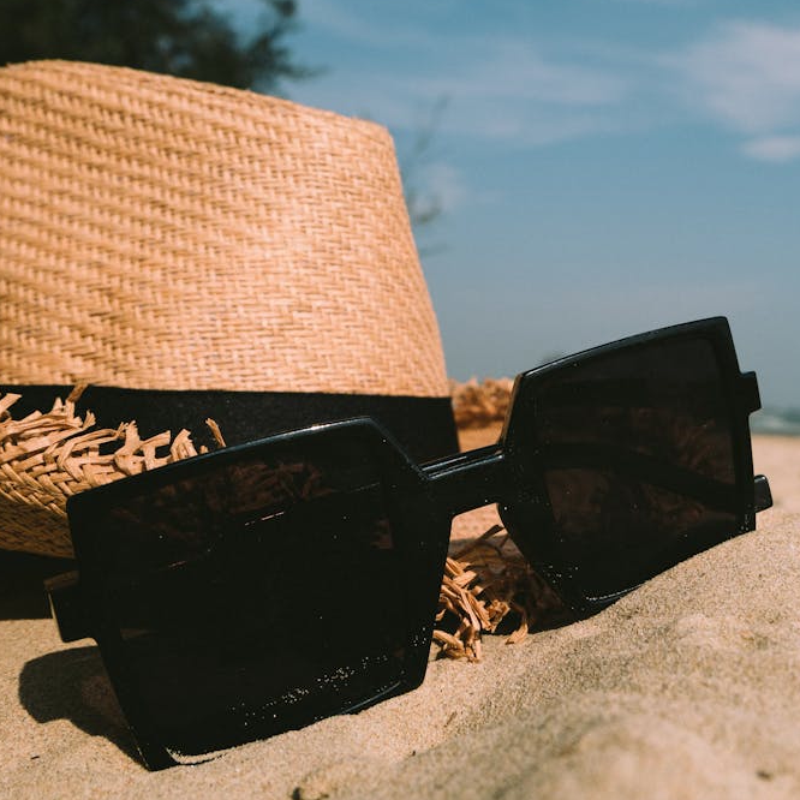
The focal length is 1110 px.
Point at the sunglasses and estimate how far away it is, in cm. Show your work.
Position in the image: (383, 535)
Edge pixels: (64, 638), (756, 405)
Size in the image = √((756 - 64)² + (638 - 405)²) = 730 px
Actual size ≈ 14.0 cm
Distance from the camera = focal length × actual size / size in the image = 1110 × 14.0 / 730 = 21.3 cm
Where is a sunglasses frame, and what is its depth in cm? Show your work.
Position in the image: (409, 518)
Edge pixels: (58, 620), (760, 404)
Size in the image = √((760 - 58)² + (620 - 404)²) = 734 px
Actual size ≈ 14.2 cm
Distance from the camera = focal length × actual size / size in the image = 1110 × 14.2 / 734 = 21.5 cm
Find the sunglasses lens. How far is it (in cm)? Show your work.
Position in the image: (258, 595)
Edge pixels: (102, 646), (427, 562)
Size in the image = √((427 - 102)² + (646 - 562)²) = 336 px
Actual size ≈ 6.2 cm
Distance from the camera = focal length × actual size / size in the image = 1110 × 6.2 / 336 = 20.5 cm
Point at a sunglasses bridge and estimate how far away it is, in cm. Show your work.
Position in the image: (469, 479)
Edge pixels: (433, 490), (507, 466)
Size in the image = √((507 - 433)² + (490 - 466)²) = 78 px
Actual size ≈ 1.5 cm
Distance from the camera = focal length × actual size / size in the image = 1110 × 1.5 / 78 = 21.3 cm
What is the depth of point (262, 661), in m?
0.205
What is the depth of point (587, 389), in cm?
22.9
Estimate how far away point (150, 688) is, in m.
0.197
